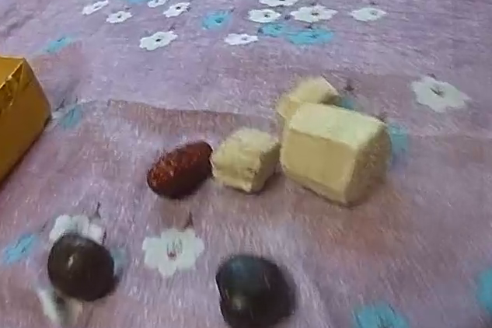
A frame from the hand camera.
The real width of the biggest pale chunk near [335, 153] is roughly 41 millimetres.
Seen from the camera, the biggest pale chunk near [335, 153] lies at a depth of 167 millimetres.
